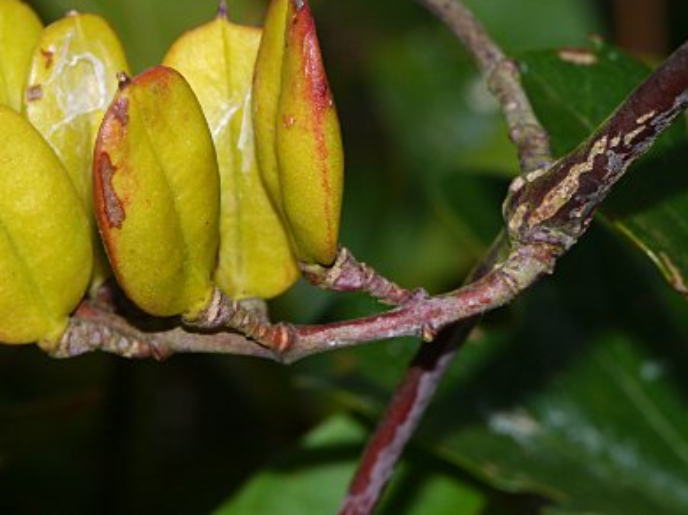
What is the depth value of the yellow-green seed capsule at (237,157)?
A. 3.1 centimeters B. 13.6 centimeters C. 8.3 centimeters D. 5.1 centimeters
B.
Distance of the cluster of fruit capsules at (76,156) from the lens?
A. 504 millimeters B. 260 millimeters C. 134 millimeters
C.
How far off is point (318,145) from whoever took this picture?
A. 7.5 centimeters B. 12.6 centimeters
B.
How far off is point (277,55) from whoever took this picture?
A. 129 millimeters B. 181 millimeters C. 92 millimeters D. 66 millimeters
A.
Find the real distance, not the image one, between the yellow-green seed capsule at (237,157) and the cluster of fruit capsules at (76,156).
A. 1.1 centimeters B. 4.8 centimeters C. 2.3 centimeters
A.
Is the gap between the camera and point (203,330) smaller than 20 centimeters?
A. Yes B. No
A.
